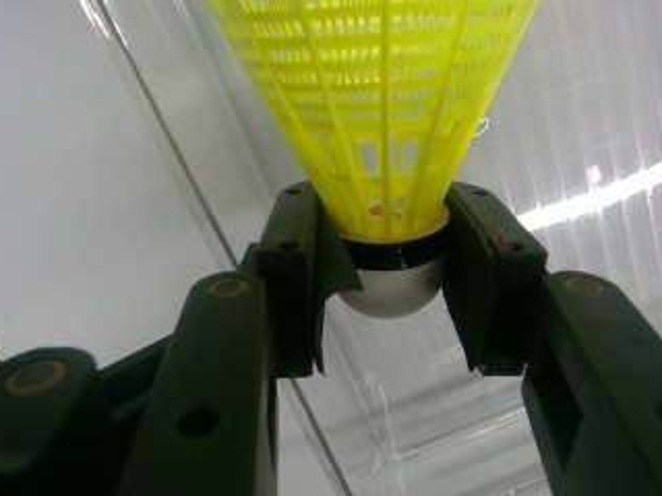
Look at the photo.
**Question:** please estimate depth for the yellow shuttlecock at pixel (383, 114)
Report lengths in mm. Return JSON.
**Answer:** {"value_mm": 75}

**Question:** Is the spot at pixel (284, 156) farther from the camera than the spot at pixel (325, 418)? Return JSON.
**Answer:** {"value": false}

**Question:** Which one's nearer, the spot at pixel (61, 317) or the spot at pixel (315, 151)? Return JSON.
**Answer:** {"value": "spot at pixel (315, 151)"}

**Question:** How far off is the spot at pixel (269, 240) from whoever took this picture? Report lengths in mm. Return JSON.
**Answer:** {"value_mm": 85}

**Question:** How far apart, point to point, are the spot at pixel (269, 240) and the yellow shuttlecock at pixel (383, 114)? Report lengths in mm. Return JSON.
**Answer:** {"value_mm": 31}

